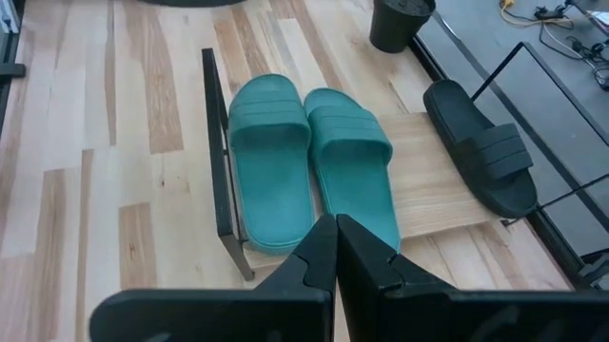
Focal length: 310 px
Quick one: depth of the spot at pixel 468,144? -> About 428 millimetres.
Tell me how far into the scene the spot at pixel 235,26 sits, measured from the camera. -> I'd estimate 619 millimetres.
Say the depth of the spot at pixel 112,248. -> Estimated at 368 millimetres.
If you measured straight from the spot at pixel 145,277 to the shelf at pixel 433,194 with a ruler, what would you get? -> roughly 384 millimetres
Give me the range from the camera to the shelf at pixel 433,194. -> The camera is 429 millimetres from the shelf at pixel 433,194.
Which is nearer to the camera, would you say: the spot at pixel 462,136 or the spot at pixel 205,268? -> The spot at pixel 205,268 is nearer.
